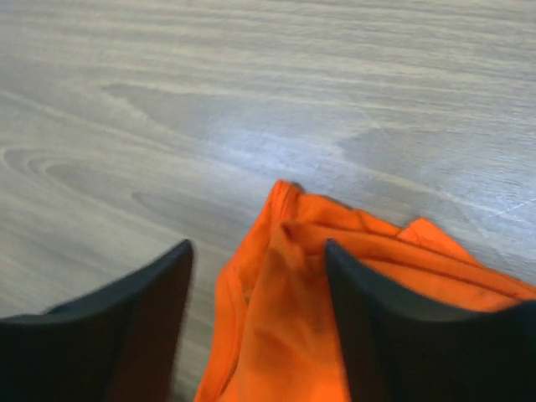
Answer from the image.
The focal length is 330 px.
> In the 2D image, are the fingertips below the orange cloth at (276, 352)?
no
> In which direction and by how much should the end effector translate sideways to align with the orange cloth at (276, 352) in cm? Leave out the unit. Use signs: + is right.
0.9
